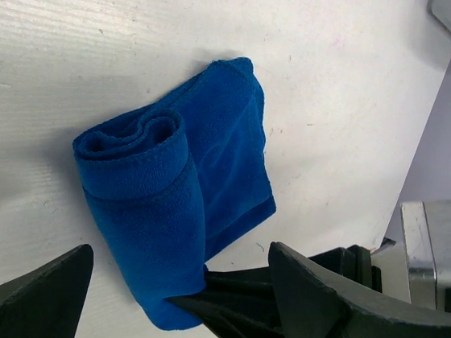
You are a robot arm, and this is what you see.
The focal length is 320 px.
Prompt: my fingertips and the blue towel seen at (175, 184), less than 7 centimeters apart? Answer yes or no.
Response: yes

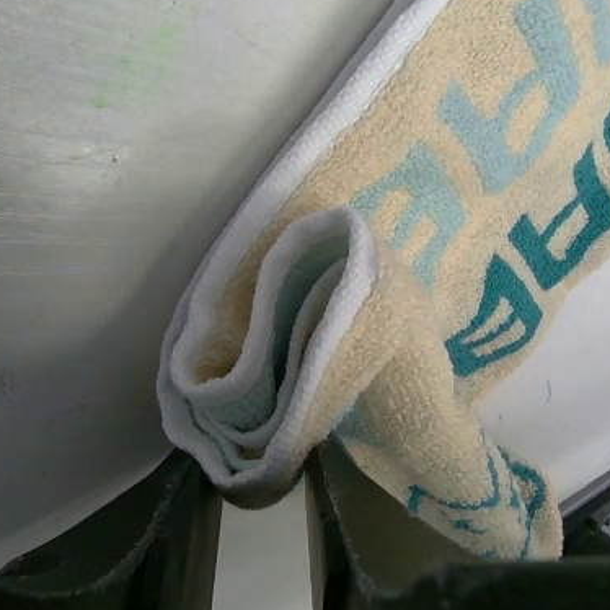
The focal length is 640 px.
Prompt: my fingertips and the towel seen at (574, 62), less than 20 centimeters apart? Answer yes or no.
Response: yes

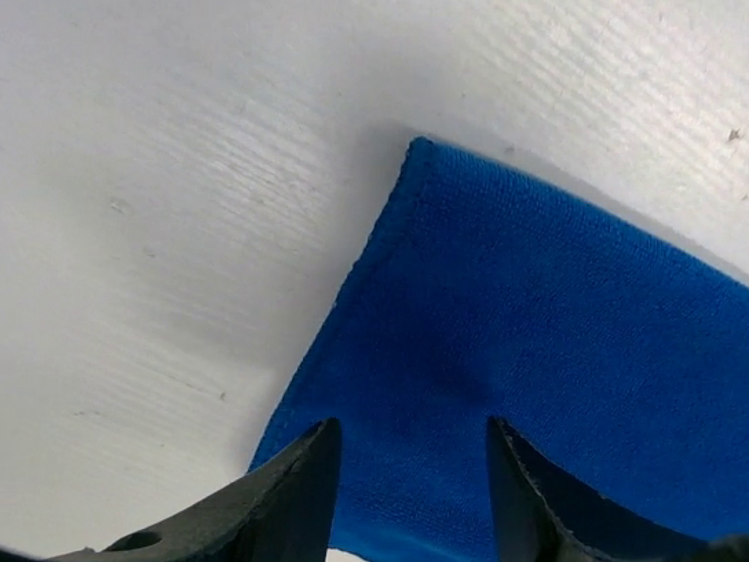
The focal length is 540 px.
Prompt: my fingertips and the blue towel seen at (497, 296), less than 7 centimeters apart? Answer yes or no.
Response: yes

